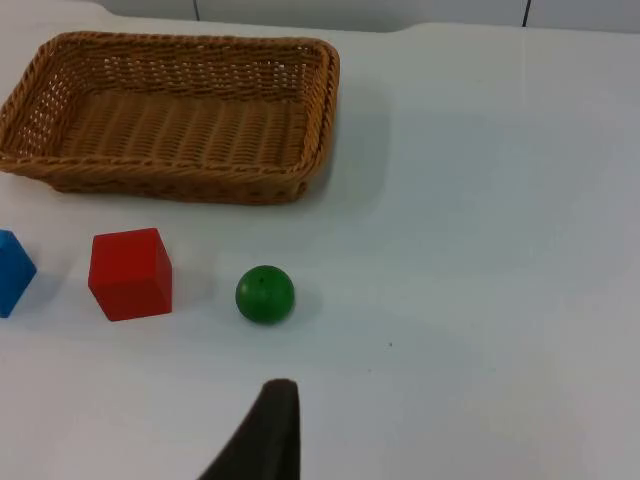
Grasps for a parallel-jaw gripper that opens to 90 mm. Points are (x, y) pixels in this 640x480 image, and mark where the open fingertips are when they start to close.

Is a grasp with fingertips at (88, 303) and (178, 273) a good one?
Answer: Yes

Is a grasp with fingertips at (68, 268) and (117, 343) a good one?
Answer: No

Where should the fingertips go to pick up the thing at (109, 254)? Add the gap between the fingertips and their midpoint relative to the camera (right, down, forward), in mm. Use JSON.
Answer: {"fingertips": [[83, 315], [185, 251]], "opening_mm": 89, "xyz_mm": [-139, 19, 465]}

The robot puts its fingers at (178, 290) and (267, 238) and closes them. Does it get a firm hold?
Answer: No

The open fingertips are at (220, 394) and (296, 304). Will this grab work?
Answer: No

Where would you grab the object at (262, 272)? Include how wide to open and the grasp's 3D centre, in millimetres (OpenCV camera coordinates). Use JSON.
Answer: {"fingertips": [[224, 313], [308, 294]], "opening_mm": 65, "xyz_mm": [-40, 36, 461]}

